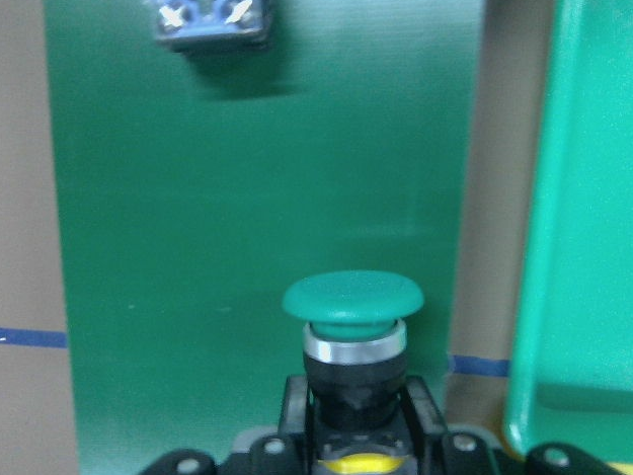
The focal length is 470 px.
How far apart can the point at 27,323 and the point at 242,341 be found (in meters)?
0.157

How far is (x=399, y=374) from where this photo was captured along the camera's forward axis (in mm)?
143

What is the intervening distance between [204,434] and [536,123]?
0.662 ft

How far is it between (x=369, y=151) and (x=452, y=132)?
0.029 m

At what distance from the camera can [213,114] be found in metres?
0.167

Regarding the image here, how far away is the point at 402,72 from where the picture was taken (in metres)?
0.158

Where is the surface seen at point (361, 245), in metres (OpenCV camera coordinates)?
(0.016, 0.003, 0.172)

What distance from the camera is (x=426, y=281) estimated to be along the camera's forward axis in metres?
0.171

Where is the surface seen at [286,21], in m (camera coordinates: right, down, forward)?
(-0.010, -0.073, 0.158)

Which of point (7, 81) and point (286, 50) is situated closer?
point (286, 50)

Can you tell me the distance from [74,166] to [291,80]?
0.280ft

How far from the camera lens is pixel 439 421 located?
0.411 ft

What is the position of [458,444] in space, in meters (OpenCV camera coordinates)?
(0.034, 0.049, 0.111)

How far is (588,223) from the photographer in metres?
0.225

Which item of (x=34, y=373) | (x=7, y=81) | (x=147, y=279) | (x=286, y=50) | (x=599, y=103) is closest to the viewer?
(x=286, y=50)

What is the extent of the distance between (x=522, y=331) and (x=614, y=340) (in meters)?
0.059

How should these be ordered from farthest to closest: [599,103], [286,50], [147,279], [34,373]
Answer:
[34,373], [599,103], [147,279], [286,50]

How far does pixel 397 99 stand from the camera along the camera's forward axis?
160 millimetres

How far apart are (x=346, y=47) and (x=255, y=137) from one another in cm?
4.4

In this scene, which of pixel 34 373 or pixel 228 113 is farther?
pixel 34 373

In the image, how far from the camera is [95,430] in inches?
7.70

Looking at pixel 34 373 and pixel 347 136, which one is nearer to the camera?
pixel 347 136

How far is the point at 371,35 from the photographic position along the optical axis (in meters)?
0.157
